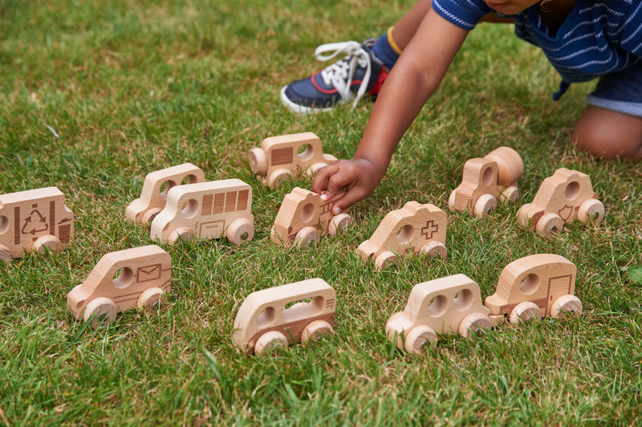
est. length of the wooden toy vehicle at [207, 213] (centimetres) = 11.0
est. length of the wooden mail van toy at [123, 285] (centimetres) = 11.0
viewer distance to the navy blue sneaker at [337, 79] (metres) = 1.477
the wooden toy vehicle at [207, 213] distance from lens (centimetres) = 110.4
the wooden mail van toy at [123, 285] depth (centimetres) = 98.8
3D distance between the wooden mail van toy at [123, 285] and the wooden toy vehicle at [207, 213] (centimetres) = 15.3
